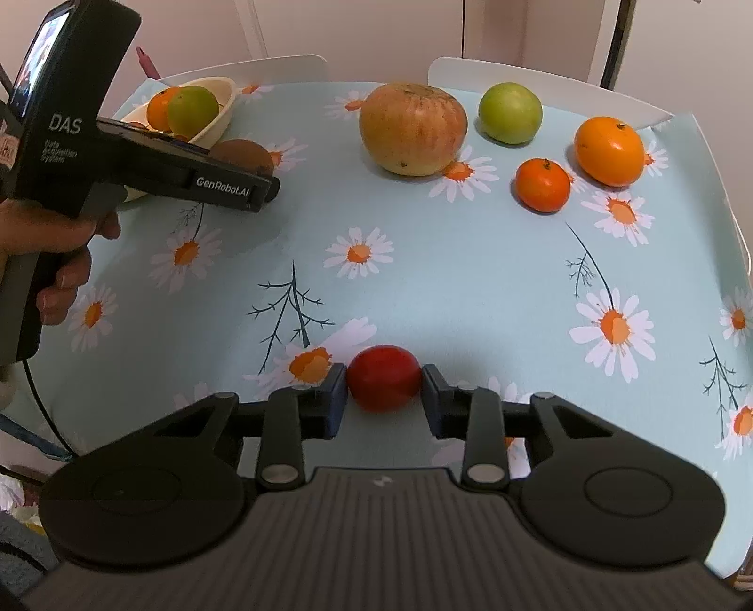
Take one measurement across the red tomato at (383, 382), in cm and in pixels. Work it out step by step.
True size: about 2.6 cm
Edges: (383, 345), (383, 412)
Apparent size = 412 - 345 = 67 px
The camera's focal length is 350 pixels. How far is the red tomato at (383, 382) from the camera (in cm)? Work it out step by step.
Depth = focal length * true size / apparent size = 350 * 2.6 / 67 = 13.6 cm
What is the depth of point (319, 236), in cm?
22.0
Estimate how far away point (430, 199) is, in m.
0.229
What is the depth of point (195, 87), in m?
0.262
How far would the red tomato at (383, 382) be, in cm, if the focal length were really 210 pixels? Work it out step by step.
Depth = focal length * true size / apparent size = 210 * 2.6 / 67 = 8.1 cm
